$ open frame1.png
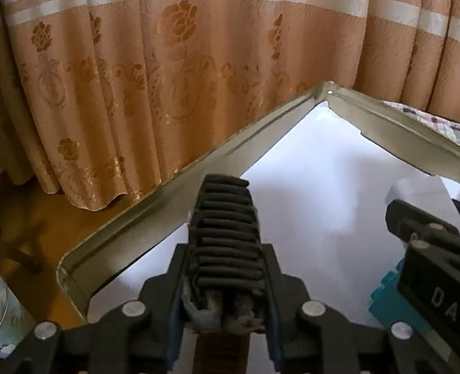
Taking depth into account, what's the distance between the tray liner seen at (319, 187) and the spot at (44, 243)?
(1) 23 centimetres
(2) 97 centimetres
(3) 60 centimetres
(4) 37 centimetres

(2) 97 centimetres

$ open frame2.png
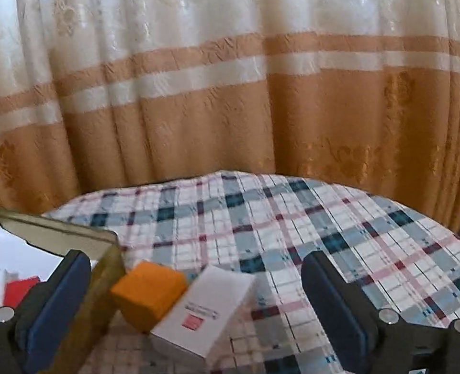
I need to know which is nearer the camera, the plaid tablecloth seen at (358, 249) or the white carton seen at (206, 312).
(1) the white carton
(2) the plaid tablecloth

(1) the white carton

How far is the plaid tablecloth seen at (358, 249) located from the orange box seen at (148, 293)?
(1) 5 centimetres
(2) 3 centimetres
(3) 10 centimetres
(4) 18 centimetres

(4) 18 centimetres

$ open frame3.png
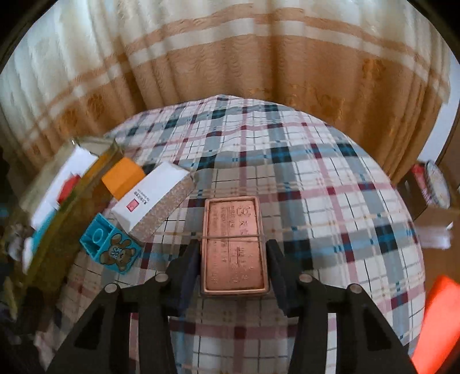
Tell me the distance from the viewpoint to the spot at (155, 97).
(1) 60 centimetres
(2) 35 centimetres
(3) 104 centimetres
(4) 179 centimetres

(2) 35 centimetres

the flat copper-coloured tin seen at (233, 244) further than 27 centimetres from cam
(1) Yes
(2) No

(2) No

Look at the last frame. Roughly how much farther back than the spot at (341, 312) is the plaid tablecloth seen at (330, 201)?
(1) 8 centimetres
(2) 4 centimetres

(1) 8 centimetres

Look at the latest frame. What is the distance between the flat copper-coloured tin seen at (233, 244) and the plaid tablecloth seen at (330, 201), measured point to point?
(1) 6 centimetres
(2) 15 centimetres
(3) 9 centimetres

(3) 9 centimetres

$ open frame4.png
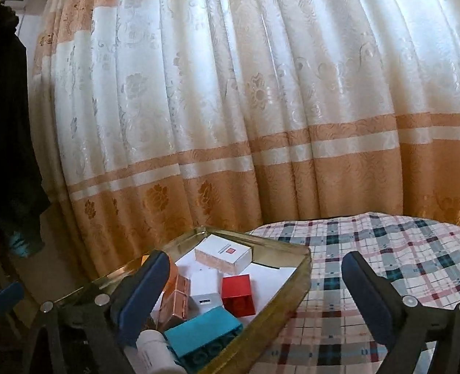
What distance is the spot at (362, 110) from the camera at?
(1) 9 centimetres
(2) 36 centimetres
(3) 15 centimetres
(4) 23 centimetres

(2) 36 centimetres

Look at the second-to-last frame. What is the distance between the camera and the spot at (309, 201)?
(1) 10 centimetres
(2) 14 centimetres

(2) 14 centimetres

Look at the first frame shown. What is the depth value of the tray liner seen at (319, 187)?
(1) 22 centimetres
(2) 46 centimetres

(1) 22 centimetres

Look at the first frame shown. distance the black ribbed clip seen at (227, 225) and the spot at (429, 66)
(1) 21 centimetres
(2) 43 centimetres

(2) 43 centimetres

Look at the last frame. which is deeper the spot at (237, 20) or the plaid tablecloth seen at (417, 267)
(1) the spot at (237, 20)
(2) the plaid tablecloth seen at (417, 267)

(1) the spot at (237, 20)

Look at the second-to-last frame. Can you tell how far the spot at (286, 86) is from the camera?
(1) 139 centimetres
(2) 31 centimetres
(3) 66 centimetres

(2) 31 centimetres

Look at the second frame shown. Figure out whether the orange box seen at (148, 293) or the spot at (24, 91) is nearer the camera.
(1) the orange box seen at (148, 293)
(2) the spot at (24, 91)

(1) the orange box seen at (148, 293)

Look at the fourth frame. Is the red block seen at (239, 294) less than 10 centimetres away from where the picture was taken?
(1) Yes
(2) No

(2) No

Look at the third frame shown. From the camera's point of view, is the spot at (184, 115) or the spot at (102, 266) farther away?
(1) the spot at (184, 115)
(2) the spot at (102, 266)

(1) the spot at (184, 115)

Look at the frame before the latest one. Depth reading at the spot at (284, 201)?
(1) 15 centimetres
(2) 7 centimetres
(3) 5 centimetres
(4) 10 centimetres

(1) 15 centimetres

